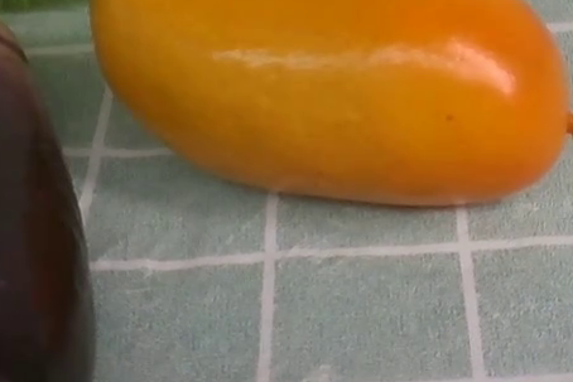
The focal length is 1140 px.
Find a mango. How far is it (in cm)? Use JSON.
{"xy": [331, 69], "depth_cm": 25.4}
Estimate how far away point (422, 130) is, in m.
0.256
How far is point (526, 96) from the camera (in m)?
0.259
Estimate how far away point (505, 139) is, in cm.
26.0
